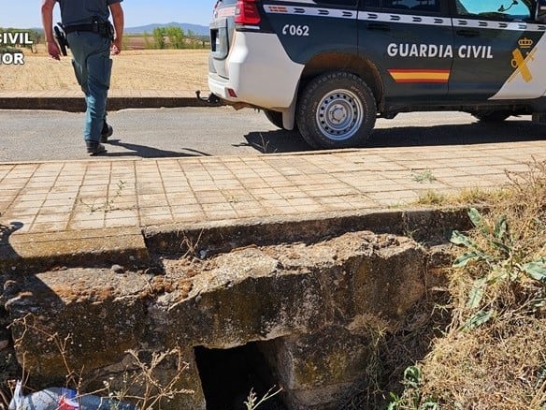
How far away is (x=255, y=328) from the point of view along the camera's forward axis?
315 centimetres

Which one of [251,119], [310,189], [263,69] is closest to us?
[310,189]

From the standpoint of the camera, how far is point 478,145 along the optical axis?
18.7 ft

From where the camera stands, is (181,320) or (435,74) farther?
(435,74)

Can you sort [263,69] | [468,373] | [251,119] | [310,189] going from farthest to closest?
[251,119] → [263,69] → [310,189] → [468,373]

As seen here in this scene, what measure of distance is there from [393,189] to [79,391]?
89.8 inches

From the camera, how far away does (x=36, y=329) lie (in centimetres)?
285

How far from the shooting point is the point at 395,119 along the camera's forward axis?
8788 mm

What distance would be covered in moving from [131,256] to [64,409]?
2.58 feet

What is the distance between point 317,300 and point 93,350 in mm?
1145

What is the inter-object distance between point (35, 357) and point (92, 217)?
0.91 meters

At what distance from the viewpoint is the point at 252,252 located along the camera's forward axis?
3304mm

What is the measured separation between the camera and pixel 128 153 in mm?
6604

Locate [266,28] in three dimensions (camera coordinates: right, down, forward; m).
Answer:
(-0.05, -1.69, 6.02)

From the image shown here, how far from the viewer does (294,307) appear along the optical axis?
318 cm

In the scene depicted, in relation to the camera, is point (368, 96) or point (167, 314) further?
point (368, 96)

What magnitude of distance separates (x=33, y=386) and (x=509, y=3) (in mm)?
6210

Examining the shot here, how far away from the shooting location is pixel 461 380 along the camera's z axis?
9.85ft

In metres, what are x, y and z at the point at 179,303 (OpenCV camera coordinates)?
(-0.46, 0.49, 3.03)

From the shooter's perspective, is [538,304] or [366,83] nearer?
[538,304]

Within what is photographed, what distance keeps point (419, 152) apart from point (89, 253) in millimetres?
3268

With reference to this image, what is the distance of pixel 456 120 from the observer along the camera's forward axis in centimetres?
891

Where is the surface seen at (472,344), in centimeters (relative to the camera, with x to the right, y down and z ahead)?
(104, 73, 309)
